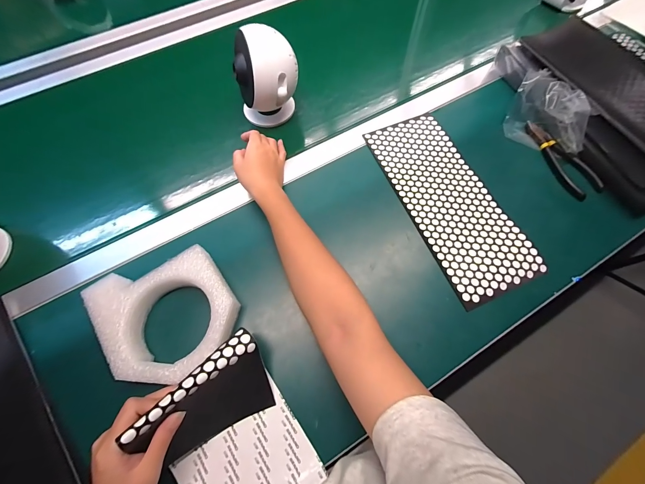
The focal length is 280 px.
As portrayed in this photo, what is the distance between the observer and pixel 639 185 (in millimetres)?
381

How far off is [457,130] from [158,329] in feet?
2.188

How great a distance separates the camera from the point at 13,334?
0.344 metres

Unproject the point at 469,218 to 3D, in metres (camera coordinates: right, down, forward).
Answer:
(0.220, -0.035, 0.413)

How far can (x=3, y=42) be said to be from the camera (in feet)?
2.736

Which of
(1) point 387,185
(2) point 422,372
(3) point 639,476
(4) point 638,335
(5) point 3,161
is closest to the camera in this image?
(2) point 422,372

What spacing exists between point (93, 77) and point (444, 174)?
0.792 m

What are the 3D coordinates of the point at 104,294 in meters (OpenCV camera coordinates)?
(-0.267, 0.064, 0.336)

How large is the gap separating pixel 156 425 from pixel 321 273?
212 mm

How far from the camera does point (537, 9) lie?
2.074ft

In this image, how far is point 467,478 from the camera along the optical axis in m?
0.185

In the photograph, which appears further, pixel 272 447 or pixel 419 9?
pixel 419 9

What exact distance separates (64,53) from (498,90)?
88.4cm

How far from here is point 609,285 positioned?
1130mm

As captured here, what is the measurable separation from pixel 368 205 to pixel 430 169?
0.123 metres

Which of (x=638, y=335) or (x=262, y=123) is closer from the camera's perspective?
(x=262, y=123)

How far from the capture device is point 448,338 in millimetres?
351

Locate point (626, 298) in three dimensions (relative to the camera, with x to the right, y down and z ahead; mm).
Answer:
(1218, 227, 1104)

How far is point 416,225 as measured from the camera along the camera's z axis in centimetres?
41.1

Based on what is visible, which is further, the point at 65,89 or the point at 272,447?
the point at 65,89

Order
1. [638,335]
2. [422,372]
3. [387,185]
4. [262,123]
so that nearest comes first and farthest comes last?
[422,372] < [387,185] < [262,123] < [638,335]

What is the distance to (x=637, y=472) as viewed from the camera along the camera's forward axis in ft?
2.868

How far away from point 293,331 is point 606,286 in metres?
1.448
